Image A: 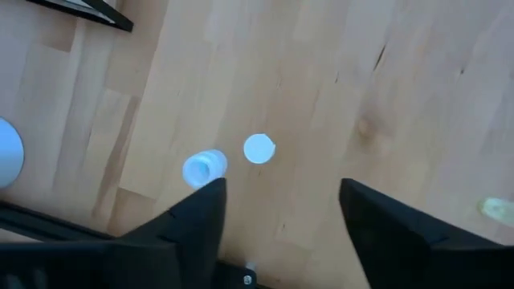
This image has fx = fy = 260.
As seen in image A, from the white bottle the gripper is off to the right.
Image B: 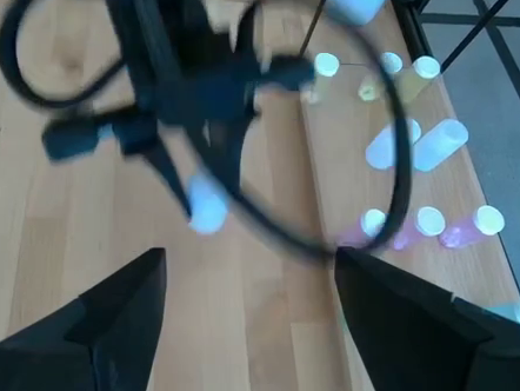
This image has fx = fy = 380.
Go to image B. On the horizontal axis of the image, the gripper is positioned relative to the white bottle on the left.
